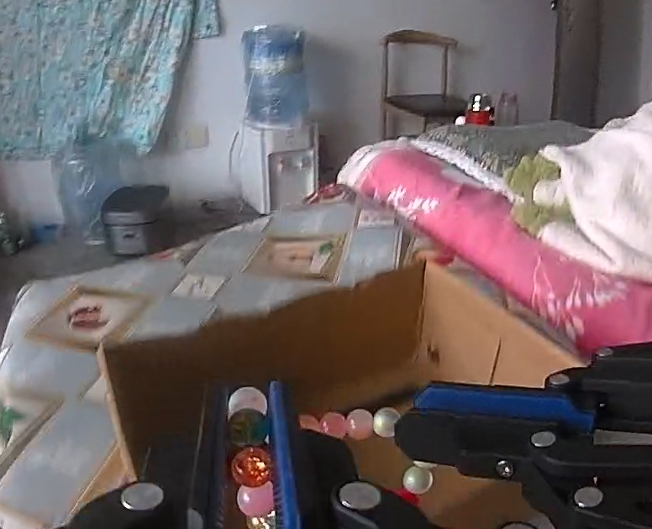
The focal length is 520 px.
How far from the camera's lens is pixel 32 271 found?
1.66 m

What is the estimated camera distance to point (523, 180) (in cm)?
81.6

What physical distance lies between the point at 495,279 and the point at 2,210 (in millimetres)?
1960

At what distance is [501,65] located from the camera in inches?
100.35

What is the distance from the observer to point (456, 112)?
2161 millimetres

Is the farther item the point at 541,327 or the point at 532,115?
the point at 532,115

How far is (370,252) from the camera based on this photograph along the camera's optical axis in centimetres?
72.6

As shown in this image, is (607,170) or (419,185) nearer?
(607,170)

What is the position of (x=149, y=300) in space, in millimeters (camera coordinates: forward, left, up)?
(630, 224, -46)

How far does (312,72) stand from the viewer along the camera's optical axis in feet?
7.17

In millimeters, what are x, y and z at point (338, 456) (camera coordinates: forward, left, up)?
(92, -3, -35)

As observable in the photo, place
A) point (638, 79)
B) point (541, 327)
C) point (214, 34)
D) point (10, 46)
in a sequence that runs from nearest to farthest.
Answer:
1. point (541, 327)
2. point (10, 46)
3. point (214, 34)
4. point (638, 79)

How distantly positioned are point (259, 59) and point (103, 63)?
620mm

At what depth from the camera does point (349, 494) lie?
0.08 meters

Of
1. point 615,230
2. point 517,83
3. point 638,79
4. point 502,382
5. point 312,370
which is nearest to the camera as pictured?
point 502,382

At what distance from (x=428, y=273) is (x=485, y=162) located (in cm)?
50.5

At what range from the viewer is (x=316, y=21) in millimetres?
2092

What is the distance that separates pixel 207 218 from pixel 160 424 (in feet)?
5.82

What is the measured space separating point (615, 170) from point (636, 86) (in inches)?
128.02

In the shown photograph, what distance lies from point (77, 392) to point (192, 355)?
0.15 meters

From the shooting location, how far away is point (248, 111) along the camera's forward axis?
6.743 feet

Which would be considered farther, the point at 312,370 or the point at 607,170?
the point at 607,170

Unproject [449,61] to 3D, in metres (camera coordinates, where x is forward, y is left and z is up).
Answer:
(2.414, -0.650, 1.007)
